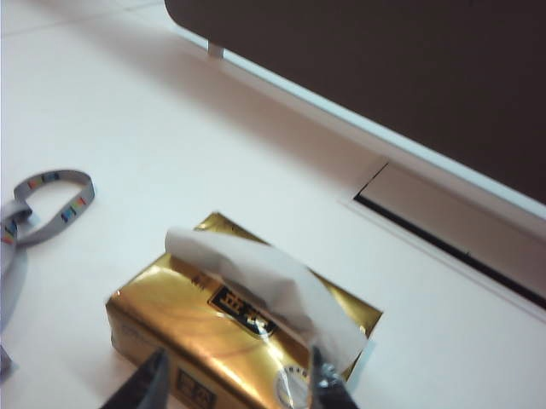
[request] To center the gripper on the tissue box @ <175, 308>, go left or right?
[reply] left
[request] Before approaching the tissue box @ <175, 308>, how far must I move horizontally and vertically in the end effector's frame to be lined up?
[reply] left: 5.0 cm; down: 8.2 cm
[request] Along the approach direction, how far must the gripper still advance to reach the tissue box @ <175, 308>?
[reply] 9.1 cm
